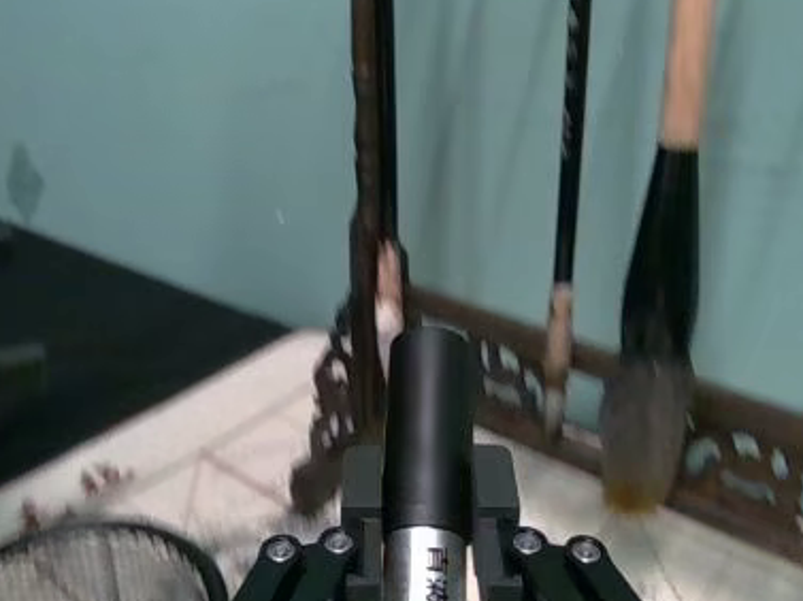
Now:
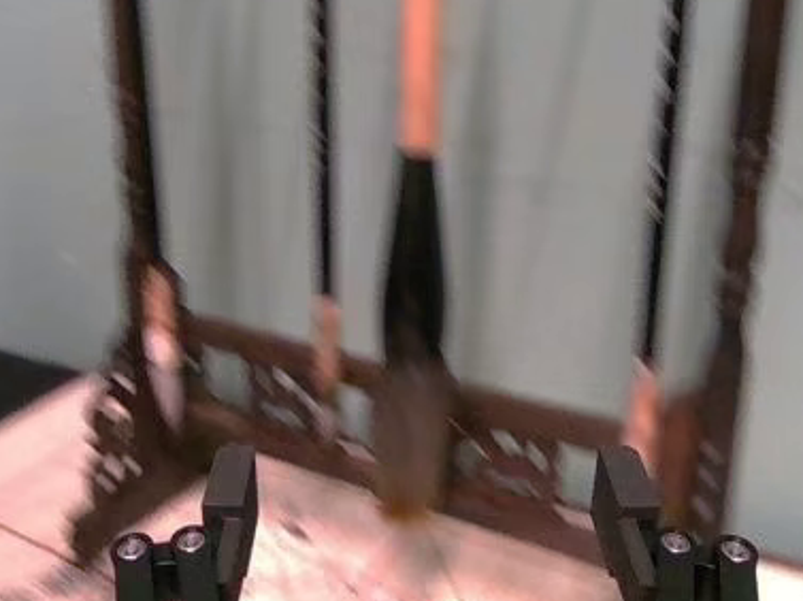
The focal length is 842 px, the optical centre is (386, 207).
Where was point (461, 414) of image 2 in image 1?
[700, 413]
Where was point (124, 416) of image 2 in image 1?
[342, 377]
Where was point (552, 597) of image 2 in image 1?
out of view
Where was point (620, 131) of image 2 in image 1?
out of view
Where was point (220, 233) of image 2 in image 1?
[434, 204]
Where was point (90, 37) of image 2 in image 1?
[315, 7]
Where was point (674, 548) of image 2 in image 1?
on the gripper
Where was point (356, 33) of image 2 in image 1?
[590, 8]
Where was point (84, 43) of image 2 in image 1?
[308, 13]
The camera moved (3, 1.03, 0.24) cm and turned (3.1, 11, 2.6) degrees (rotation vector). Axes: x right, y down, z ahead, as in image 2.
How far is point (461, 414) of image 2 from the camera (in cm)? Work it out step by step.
Match in image 1: (700, 413)
Lens distortion: small
Corrected for the turn = (700, 413) rotated by (-3.1, -11, -2.6) degrees = (539, 440)
Parallax in x = 539 - 461 = 78 px
Pixels from centre = 539 - 386 = 153 px
Depth = (focal length × move right - pixels from centre × move ahead) / parallax = (842 × 3 - 153 × 0.24) / 78 = (2526 - 36.72) / 78 = 2489.28 / 78 = 31.9 cm
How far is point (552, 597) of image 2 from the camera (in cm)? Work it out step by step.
Match in image 1: out of view, so can't triangulate
Depth by eye ≈ 35.6 cm
